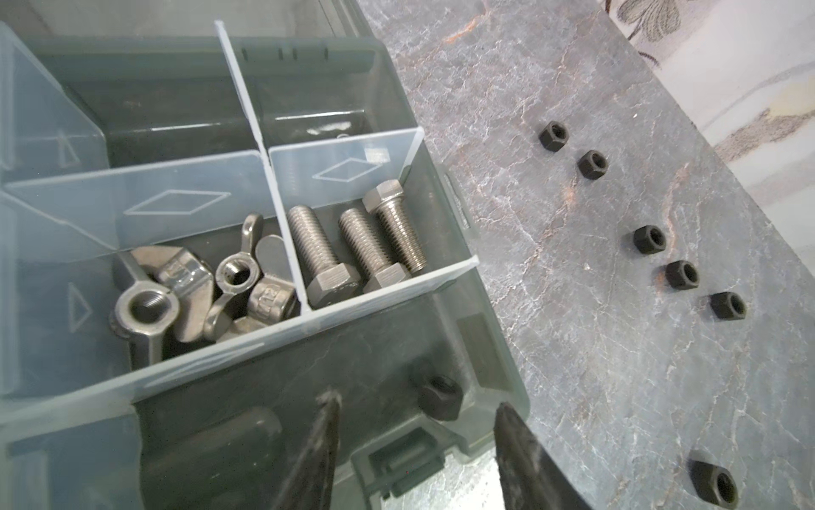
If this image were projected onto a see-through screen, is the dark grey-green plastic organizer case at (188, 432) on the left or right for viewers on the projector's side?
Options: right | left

left

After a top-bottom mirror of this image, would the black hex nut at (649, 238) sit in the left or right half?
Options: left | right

right

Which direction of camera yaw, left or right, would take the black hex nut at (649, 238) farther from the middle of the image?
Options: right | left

left

